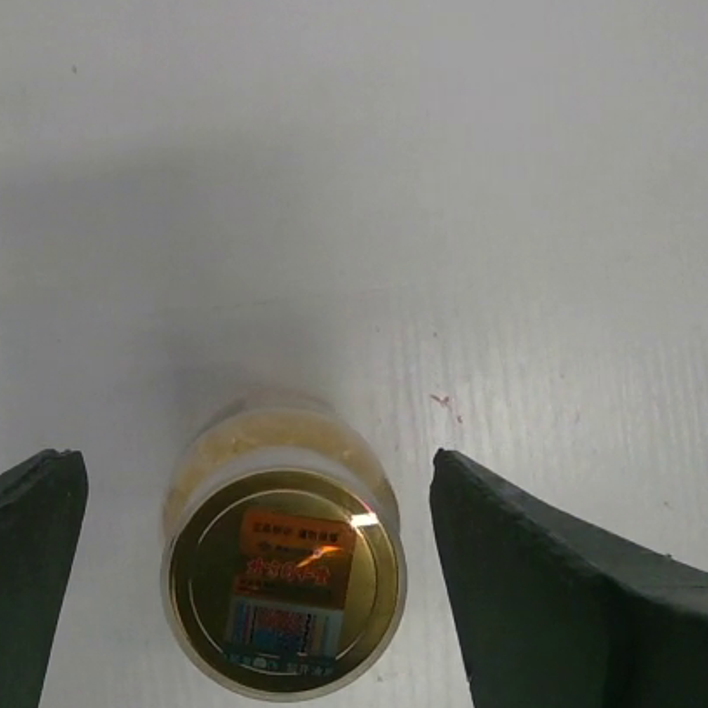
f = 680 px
Q1. What gripper opening do I need for the lid? Use millimetres.
A1. Approximately 37 mm

